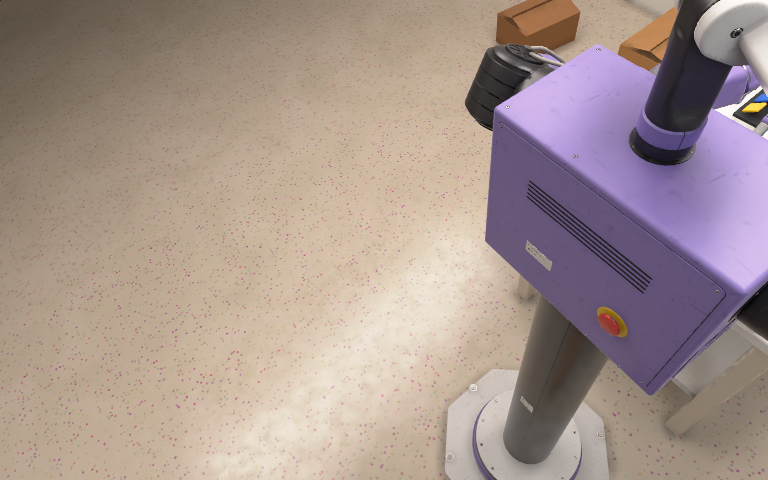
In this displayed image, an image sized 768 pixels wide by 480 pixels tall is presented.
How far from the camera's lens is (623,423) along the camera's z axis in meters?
1.763

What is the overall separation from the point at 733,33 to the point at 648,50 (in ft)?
7.335

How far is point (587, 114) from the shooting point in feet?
2.087

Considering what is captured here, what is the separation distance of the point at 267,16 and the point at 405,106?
1.266 meters

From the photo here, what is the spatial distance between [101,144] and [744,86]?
9.455ft

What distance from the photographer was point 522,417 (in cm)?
129.8

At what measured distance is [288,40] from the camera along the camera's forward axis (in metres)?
3.181

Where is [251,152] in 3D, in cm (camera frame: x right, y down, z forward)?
(-66.9, -44.2, 268.3)

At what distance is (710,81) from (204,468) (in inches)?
73.97

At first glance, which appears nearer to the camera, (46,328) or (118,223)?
(46,328)

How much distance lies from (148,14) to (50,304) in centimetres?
215.8

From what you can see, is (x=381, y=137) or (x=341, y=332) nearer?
(x=341, y=332)

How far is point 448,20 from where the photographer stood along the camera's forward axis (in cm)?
310.9

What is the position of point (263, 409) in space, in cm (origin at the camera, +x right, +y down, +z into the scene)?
(-43.8, 61.6, 193.2)

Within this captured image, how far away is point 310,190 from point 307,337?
74.6 centimetres

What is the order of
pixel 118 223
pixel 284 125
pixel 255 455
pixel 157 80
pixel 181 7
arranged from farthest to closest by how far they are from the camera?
pixel 181 7, pixel 157 80, pixel 284 125, pixel 118 223, pixel 255 455

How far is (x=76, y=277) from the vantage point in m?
2.368

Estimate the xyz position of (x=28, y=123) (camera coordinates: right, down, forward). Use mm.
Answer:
(-2022, -663, 3024)

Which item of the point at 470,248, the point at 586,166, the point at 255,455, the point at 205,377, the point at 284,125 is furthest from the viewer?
the point at 284,125

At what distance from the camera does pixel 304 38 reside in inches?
124.95

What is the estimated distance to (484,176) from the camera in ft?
7.943

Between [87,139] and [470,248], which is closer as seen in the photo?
[470,248]

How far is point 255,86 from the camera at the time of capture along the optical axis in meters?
2.974
